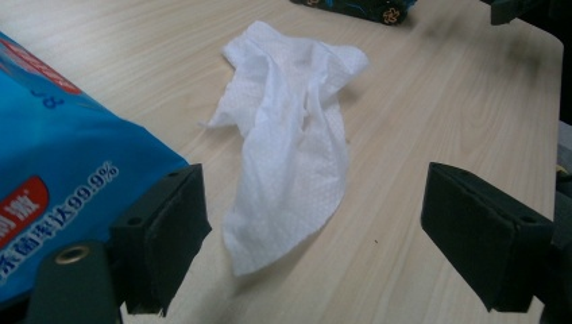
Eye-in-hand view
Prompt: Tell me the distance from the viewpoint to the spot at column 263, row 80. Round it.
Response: Somewhere near 22 cm.

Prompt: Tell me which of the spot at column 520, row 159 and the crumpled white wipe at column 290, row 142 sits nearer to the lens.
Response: The crumpled white wipe at column 290, row 142 is nearer the lens.

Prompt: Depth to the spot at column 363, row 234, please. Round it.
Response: 17 cm.

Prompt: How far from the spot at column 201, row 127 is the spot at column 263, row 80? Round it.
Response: They're about 6 cm apart.

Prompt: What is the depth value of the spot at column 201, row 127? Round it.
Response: Somewhere near 19 cm.

